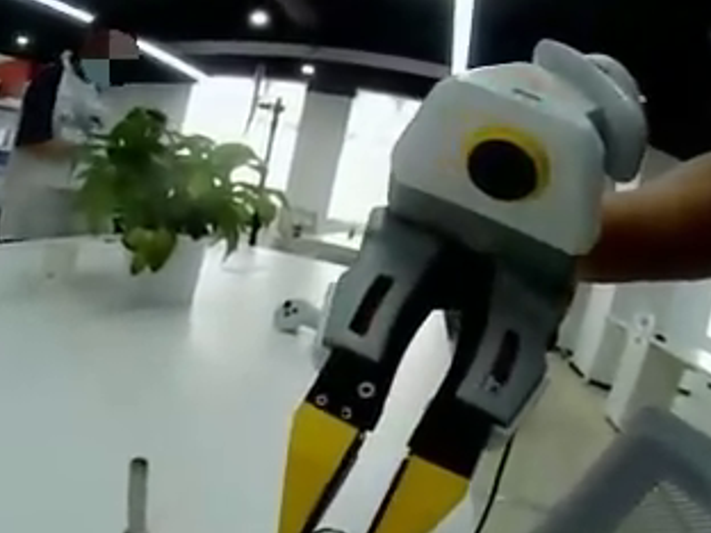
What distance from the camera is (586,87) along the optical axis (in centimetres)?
14.7

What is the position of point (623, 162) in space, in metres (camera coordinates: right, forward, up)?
(0.094, 0.150, 0.040)

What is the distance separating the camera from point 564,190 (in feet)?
0.46

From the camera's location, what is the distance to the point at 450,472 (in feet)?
0.44

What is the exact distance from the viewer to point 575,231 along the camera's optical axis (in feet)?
0.49

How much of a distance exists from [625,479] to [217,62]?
6194 mm

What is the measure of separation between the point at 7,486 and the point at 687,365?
3.66 meters

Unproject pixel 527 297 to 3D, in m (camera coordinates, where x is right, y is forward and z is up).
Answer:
(0.063, 0.169, -0.009)

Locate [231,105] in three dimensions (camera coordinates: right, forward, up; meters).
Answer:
(-1.455, 5.540, 2.006)

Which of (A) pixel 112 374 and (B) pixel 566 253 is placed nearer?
(B) pixel 566 253

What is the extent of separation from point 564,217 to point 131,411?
395 millimetres

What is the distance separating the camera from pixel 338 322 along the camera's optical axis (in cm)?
16.1

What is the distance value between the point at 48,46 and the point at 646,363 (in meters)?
6.64

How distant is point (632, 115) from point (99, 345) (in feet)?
1.95

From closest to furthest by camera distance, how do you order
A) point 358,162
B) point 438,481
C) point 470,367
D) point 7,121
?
point 438,481, point 470,367, point 7,121, point 358,162

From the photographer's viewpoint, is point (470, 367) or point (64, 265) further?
point (64, 265)

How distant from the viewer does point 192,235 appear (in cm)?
79.5

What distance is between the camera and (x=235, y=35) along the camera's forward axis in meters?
4.90

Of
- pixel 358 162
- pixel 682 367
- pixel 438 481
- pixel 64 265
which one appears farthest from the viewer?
pixel 358 162

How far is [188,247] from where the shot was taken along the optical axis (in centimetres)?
79.5

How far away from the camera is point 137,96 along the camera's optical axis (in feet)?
17.97

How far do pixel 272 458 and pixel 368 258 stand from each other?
0.27 m

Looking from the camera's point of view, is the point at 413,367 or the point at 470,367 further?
the point at 413,367
